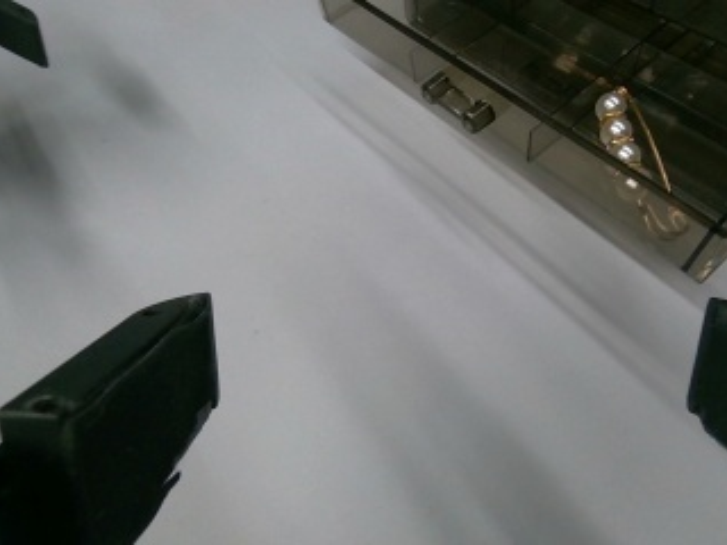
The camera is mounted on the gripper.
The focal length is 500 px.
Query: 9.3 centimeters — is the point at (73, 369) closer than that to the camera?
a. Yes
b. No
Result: a
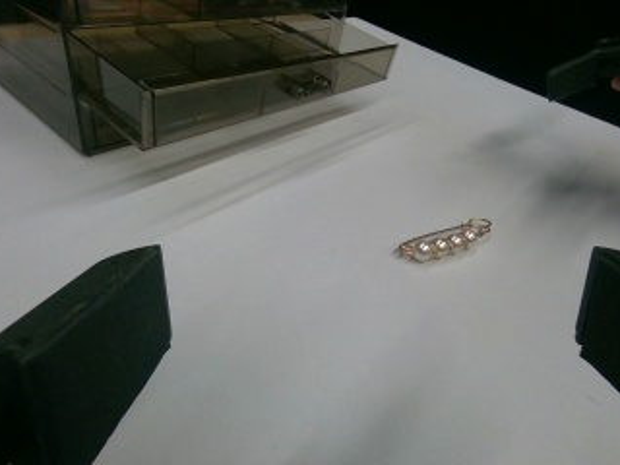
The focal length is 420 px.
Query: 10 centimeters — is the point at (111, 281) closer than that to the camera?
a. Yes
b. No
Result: a
